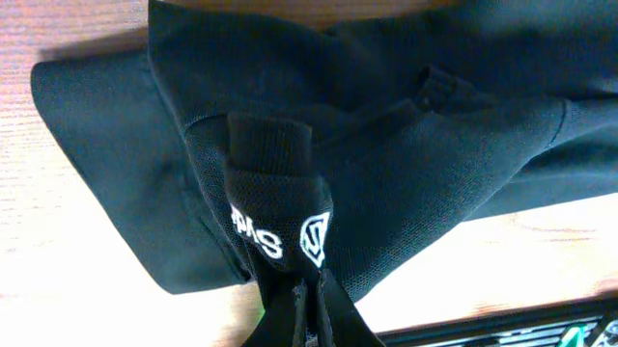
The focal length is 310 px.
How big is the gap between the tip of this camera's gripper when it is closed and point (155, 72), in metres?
0.145

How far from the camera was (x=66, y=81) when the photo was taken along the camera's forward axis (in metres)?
0.171

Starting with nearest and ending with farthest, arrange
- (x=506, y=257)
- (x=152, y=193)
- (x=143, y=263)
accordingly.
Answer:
(x=152, y=193)
(x=143, y=263)
(x=506, y=257)

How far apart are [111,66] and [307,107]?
0.368 ft

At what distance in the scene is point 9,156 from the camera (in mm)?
194

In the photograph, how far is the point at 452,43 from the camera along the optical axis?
0.638 ft

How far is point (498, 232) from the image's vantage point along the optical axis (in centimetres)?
29.8

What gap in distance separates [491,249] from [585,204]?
0.312 feet

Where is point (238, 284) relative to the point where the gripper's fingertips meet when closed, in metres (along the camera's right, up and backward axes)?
(-0.063, -0.064, -0.181)

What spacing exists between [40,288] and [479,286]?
417 mm

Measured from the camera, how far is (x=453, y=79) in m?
0.198

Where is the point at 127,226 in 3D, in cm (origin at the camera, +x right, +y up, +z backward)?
(-13.3, -3.9, -22.7)

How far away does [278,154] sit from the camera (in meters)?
0.091

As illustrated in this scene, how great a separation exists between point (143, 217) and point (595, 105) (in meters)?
0.324

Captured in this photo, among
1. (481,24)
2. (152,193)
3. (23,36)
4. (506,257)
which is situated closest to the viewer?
(23,36)

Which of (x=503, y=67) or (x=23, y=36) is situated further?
(x=503, y=67)

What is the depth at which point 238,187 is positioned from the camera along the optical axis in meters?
0.091

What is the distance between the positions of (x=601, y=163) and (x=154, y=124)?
33.1 cm

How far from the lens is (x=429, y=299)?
0.340m

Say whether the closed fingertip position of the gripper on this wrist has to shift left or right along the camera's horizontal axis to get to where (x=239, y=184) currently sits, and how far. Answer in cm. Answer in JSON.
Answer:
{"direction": "left", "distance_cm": 2.0}

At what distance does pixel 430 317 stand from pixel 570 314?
179mm

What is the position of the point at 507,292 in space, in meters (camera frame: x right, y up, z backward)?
(0.224, -0.136, -0.355)

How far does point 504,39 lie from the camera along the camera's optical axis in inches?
7.80

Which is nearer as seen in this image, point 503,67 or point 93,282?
point 503,67

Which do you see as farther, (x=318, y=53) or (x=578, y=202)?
(x=578, y=202)

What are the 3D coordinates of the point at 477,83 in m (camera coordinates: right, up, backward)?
(0.110, 0.060, -0.206)

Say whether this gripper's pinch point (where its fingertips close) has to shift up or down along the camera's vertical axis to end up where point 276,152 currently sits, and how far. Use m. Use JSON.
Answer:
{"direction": "up", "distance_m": 0.040}
